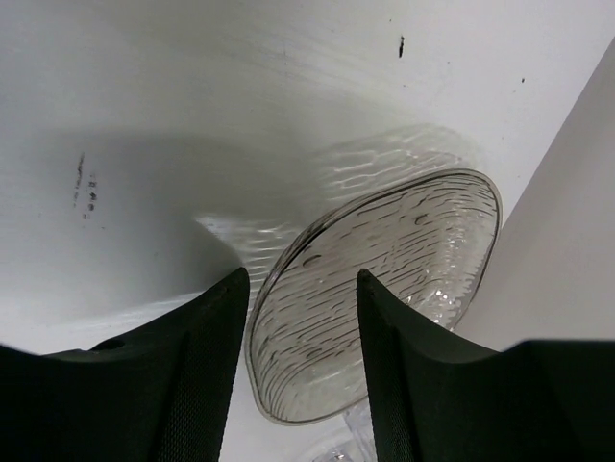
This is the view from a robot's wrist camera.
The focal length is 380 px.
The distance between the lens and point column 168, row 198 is 0.118 m.
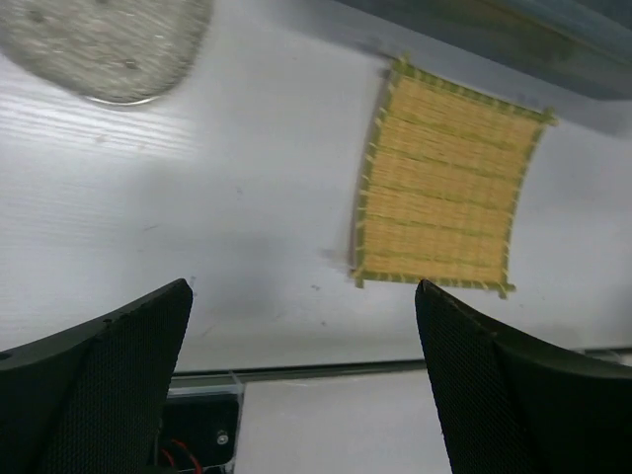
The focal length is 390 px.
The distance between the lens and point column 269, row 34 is 0.322 m.
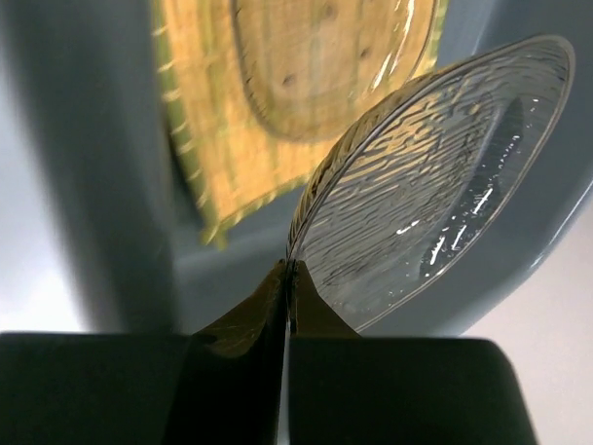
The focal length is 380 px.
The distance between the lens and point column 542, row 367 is 0.442 m.
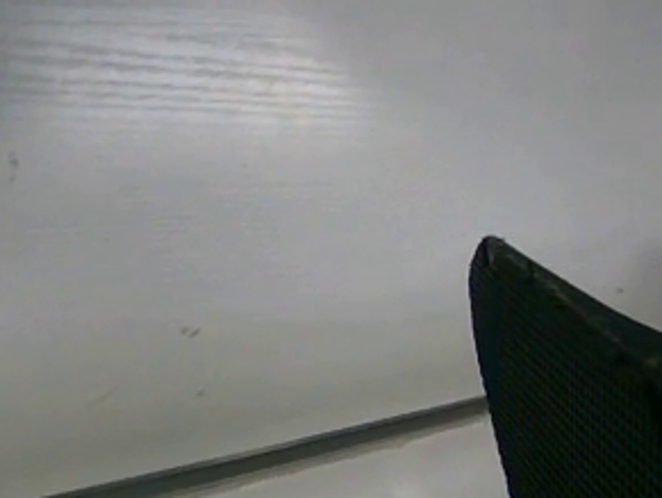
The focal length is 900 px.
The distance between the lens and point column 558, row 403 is 0.110 m.
